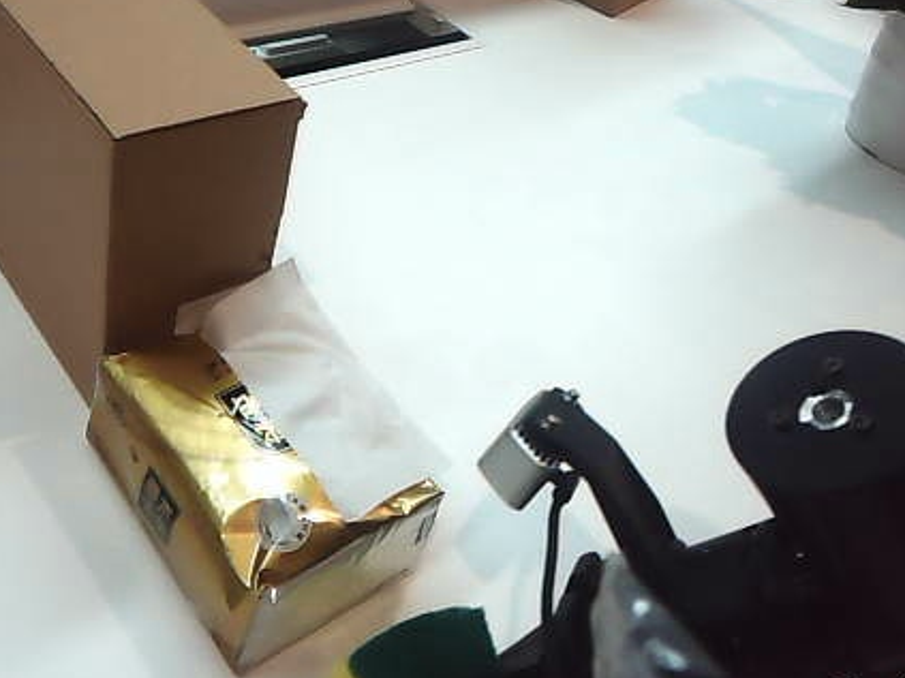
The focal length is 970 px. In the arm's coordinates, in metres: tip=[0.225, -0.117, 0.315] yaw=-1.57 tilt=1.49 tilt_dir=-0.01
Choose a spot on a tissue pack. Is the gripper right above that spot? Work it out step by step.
Tissue pack: at (268, 561)
Going straight down, the gripper lands: below the picture
Offset right in the picture ≈ 0.011 m
Offset up in the picture ≈ 0.178 m
Picture right, in the arm's axes = (cos(yaw), sin(yaw)) = (cos(-1.57), sin(-1.57)) = (0.001, -1.000)
Picture up, in the arm's axes = (-sin(yaw), cos(yaw)) = (1.000, 0.001)
Move = offset right × picture right + offset up × picture up = 0.011 × (0.001, -1.000) + 0.178 × (1.000, 0.001) = (0.178, -0.011) m
Goal = tip + move = (0.225, -0.117) + (0.178, -0.011) = (0.403, -0.128) m
Distance to move = √(0.178² + (-0.011)²) = 0.178 m
Lined up (within 0.02 m)? 0.178 ≥ 0.02, so no
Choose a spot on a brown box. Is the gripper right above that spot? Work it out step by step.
Brown box: at (110, 140)
Going straight down, the gripper lands: below the picture
Offset right in the picture ≈ -0.071 m
Offset up in the picture ≈ 0.268 m
Picture right, in the arm's axes = (cos(yaw), sin(yaw)) = (cos(-1.57), sin(-1.57)) = (0.001, -1.000)
Picture up, in the arm's axes = (-sin(yaw), cos(yaw)) = (1.000, 0.001)
Move = offset right × picture right + offset up × picture up = -0.071 × (0.001, -1.000) + 0.268 × (1.000, 0.001) = (0.268, 0.071) m
Goal = tip + move = (0.225, -0.117) + (0.268, 0.071) = (0.493, -0.046) m
Distance to move = √(0.268² + 0.071²) = 0.277 m
Lined up (within 0.02 m)? 0.277 ≥ 0.02, so no
